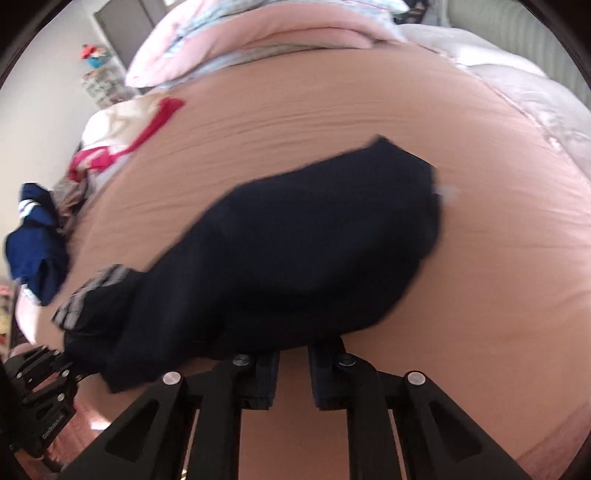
Is the spot at [283, 387] further back in the scene than the spot at [229, 395]? True or false?
True

What depth does the camera see the spot at [334, 113] at in m?
0.249

Do you think the spot at [247, 134] or the spot at [398, 335] is closer to the camera?
spot at [398, 335]

depth of the spot at [485, 302]
Measure in m.
0.115

Find the distance between the spot at [313, 161] and the camera. Measure in m.
0.210

